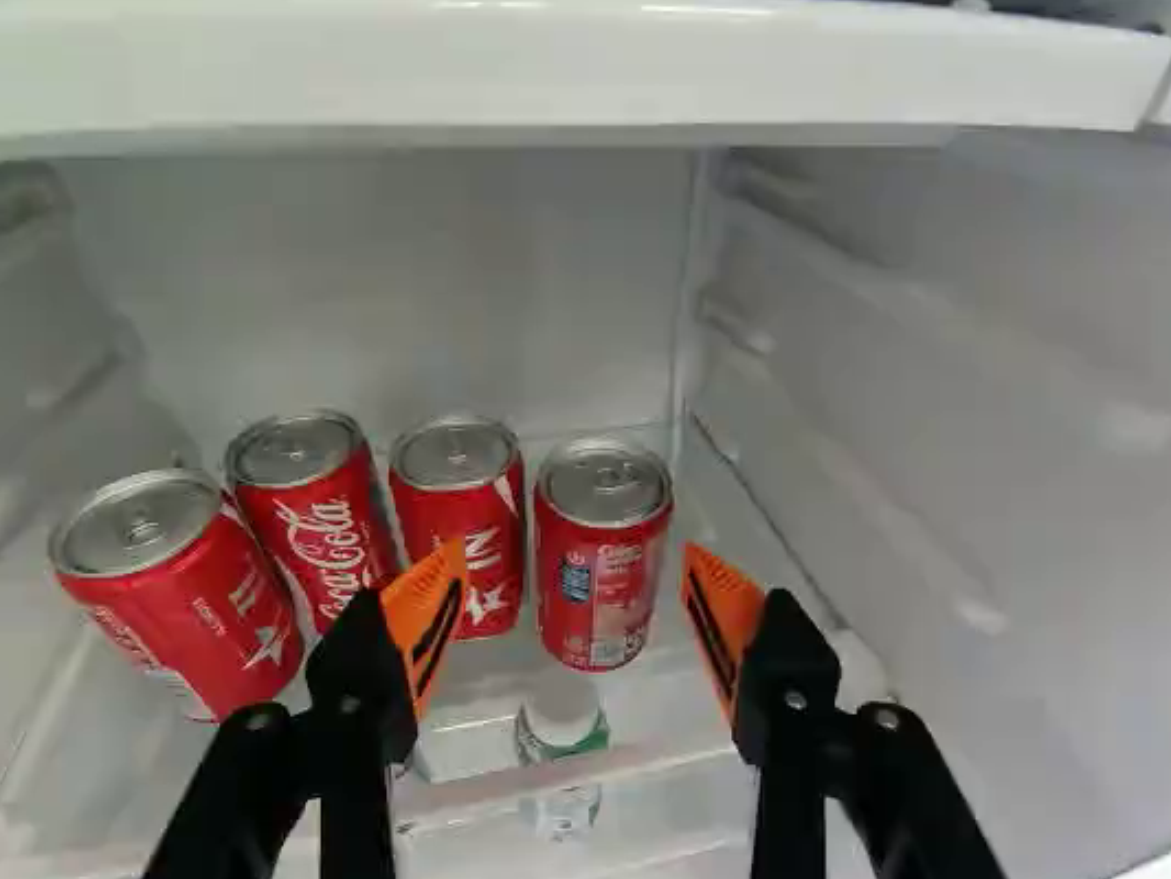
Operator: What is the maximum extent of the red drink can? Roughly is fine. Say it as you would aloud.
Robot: One hundred seven millimetres.
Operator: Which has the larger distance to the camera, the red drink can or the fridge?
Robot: The fridge.
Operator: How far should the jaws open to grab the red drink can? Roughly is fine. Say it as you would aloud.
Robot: Fifty-two millimetres.
